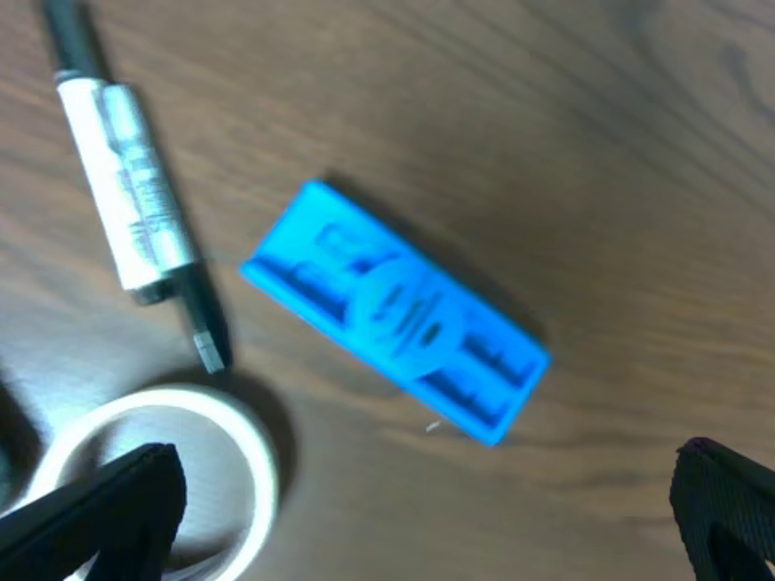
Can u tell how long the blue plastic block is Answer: Maybe 14.2 cm.
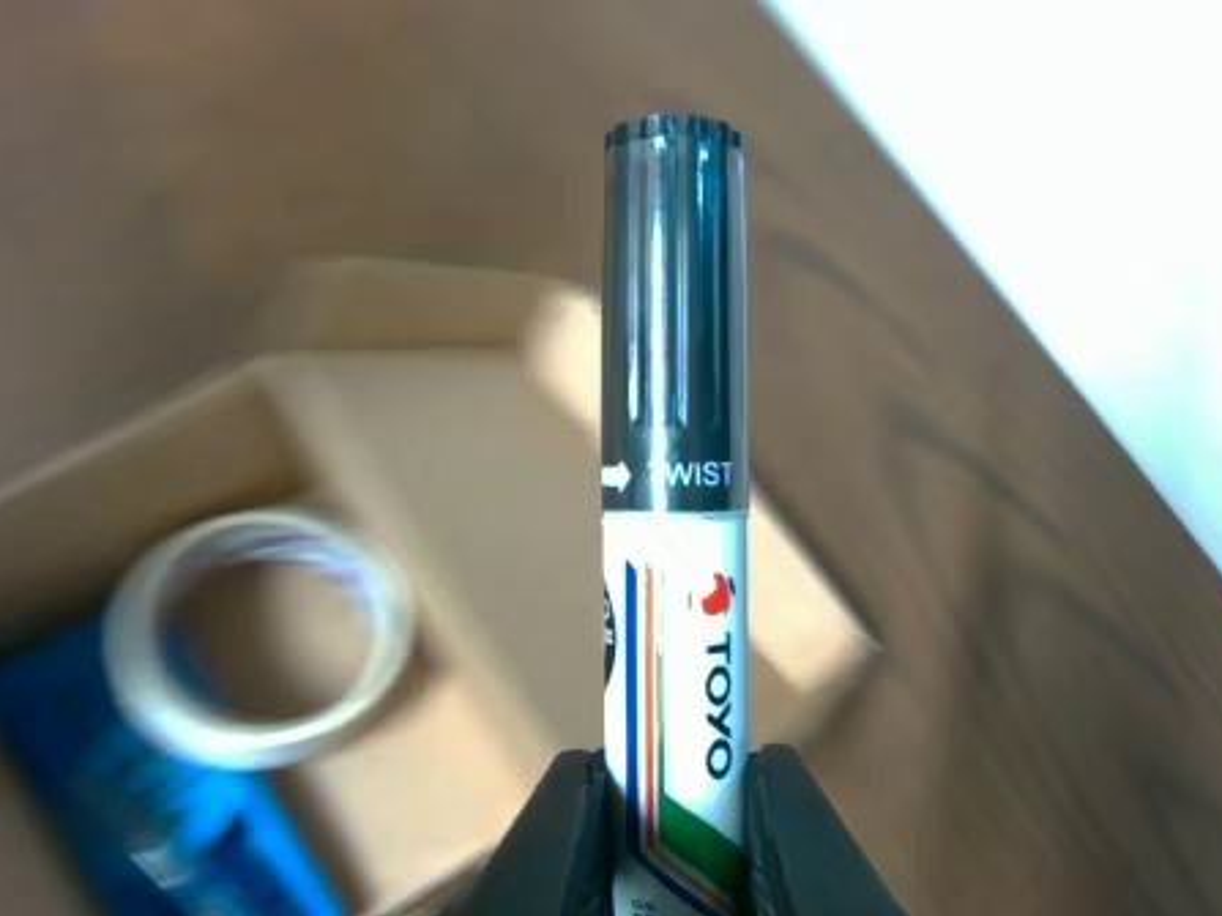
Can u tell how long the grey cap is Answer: Maybe 3.8 cm.
